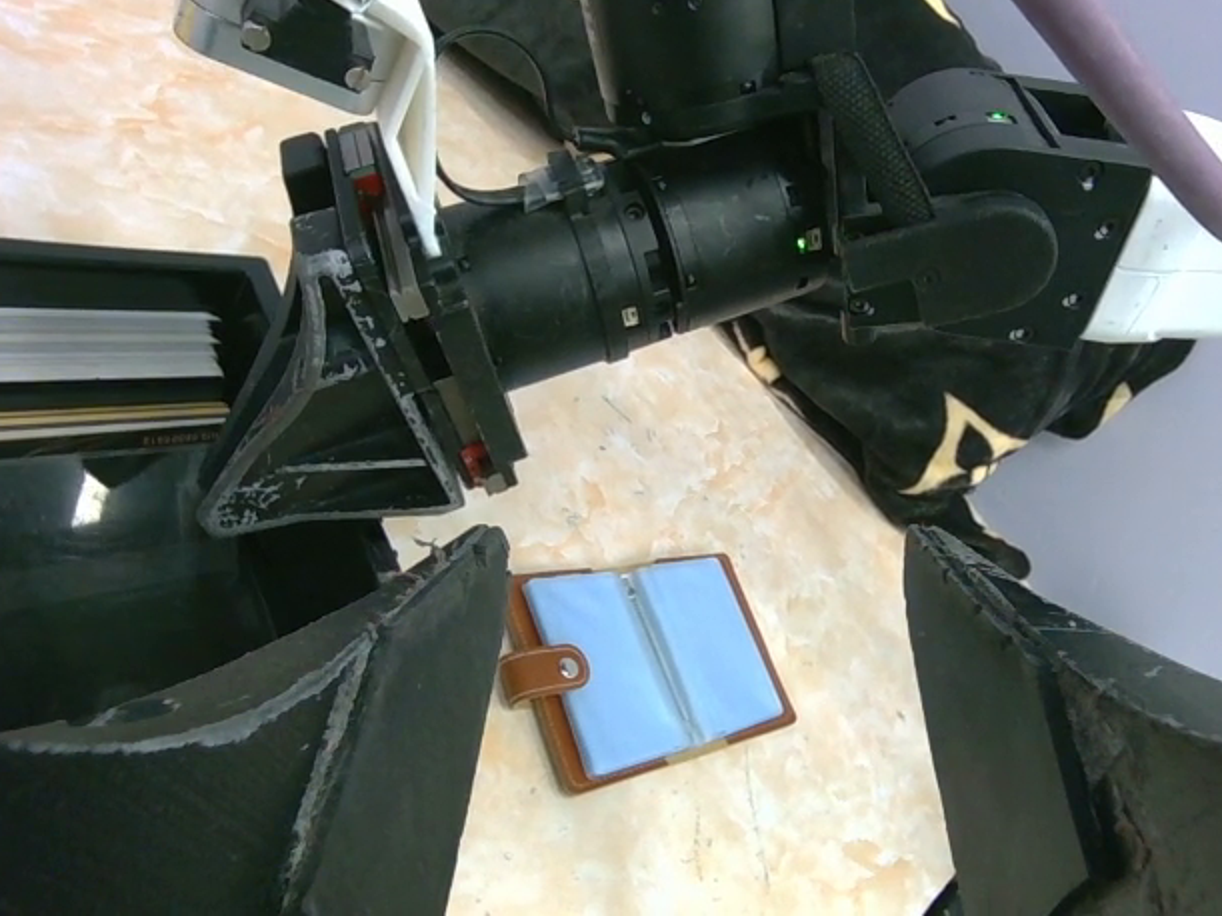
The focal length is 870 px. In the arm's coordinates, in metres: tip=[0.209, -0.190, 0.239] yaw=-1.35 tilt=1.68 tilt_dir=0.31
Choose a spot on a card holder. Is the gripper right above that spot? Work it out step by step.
Card holder: at (639, 671)
Spot straight below the gripper: below the picture
Error right in the picture ~ 0.119 m
Error up in the picture ~ 0.138 m
Picture right, in the arm's axes = (cos(yaw), sin(yaw)) = (cos(-1.35), sin(-1.35)) = (0.219, -0.976)
Picture up, in the arm's axes = (-sin(yaw), cos(yaw)) = (0.976, 0.219)
Move = error right * picture right + error up * picture up = 0.119 * (0.219, -0.976) + 0.138 * (0.976, 0.219) = (0.161, -0.086) m
Target = tip + move = (0.209, -0.190) + (0.161, -0.086) = (0.370, -0.276) m
Length of the move = sqrt(0.161**2 + (-0.086)**2) = 0.183 m
Lined up (within 0.02 m)? 0.183 >= 0.02, so no
